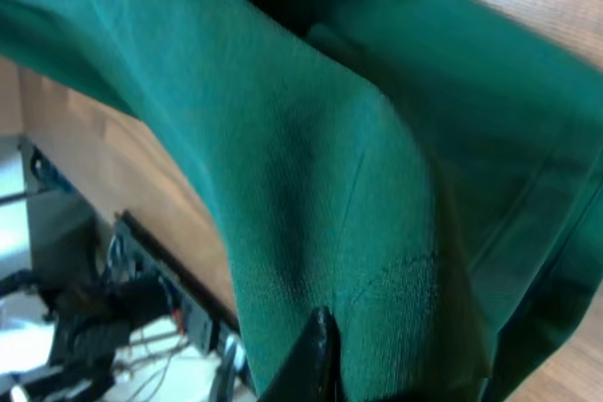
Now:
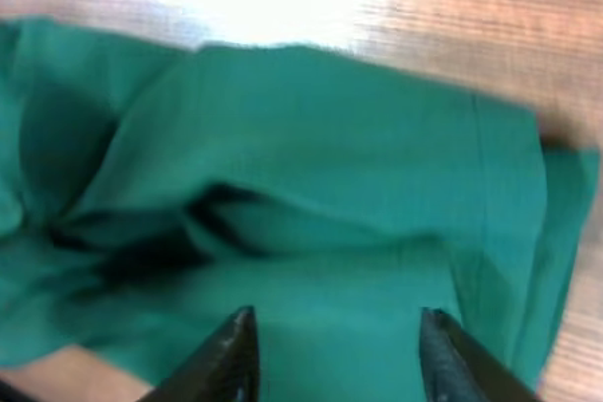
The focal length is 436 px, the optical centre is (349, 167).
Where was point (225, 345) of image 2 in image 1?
on the gripper
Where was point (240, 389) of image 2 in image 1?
on the gripper
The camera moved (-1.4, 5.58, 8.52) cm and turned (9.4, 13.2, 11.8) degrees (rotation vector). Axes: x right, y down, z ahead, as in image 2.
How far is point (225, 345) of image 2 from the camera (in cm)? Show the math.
Same point in image 1: it moves with the camera, so can't triangulate
Depth ~ 7.2 cm
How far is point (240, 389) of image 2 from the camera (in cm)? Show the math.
Same point in image 1: it moves with the camera, so can't triangulate
Depth ~ 7.7 cm
